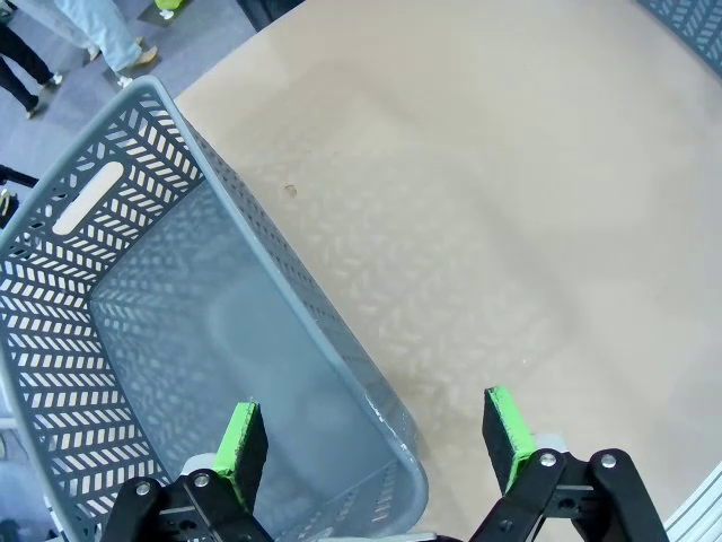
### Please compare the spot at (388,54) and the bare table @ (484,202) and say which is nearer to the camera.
The bare table @ (484,202).

